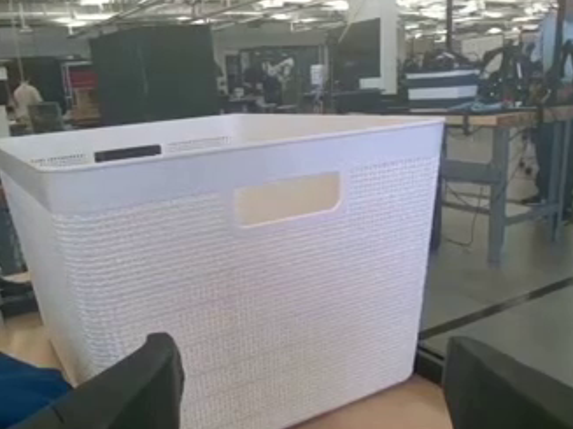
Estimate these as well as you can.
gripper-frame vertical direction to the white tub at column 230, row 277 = Down.
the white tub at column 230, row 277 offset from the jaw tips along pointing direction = 0.235 m.
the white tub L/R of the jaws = Left.
